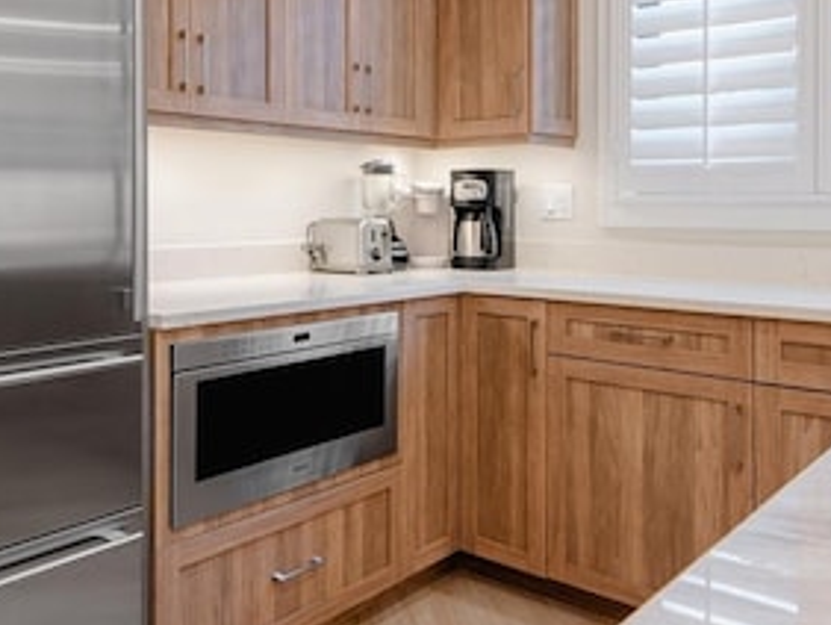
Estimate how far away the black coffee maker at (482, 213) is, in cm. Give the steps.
Edges: (482, 168), (482, 270)
Physical size: about 36.1 cm
Size in pixels = 270 - 168 = 102 px
Focal length: about 870 px
Distance = focal length * physical size / size in pixels = 870 * 36.1 / 102 = 307.9 cm
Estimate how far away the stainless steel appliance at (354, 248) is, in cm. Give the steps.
Edges: (305, 244), (392, 244)
Physical size: about 29.5 cm
Size in pixels = 392 - 305 = 87 px
Distance = focal length * physical size / size in pixels = 870 * 29.5 / 87 = 295.0 cm
